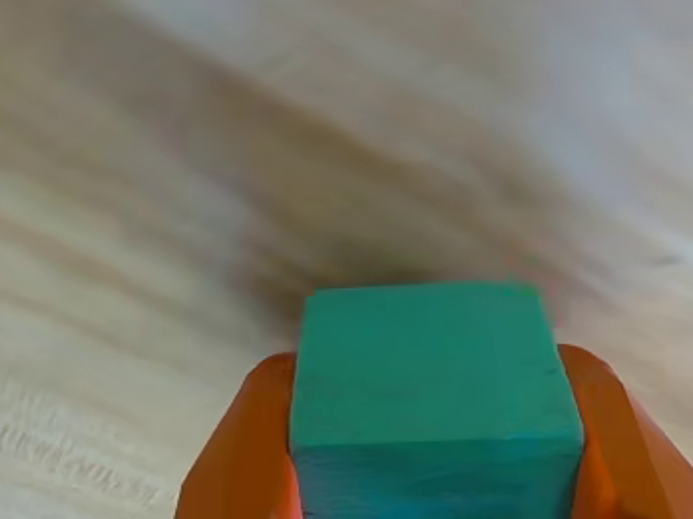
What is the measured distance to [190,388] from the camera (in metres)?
0.160

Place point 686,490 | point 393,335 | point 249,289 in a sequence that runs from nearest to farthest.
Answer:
point 686,490, point 393,335, point 249,289

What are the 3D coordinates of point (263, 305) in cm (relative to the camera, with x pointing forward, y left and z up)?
(15.0, 1.6, -0.9)

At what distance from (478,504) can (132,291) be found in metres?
0.076

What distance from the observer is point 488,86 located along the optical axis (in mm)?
129

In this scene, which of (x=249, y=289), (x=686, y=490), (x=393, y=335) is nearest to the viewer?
(x=686, y=490)

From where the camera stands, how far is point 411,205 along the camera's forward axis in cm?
14.0

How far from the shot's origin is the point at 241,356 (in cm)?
15.6

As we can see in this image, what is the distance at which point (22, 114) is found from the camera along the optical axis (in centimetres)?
13.2

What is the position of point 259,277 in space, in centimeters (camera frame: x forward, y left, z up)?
(14.7, 1.6, -0.4)

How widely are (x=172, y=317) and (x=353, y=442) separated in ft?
0.193

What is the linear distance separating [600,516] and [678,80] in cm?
7.3

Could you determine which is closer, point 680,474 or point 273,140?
point 680,474

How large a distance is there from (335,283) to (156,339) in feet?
0.123

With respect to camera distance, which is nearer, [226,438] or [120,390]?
[226,438]

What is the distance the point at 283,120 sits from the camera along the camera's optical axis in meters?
0.132

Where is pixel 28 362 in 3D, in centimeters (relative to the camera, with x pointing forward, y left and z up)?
(15.7, 6.3, -2.1)

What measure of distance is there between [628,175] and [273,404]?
2.87 inches

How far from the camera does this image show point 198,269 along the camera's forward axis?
0.479 ft

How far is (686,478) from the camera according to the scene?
0.323 feet

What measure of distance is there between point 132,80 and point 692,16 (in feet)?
0.290

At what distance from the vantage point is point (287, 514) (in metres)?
0.100

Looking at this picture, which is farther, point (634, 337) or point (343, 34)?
point (634, 337)
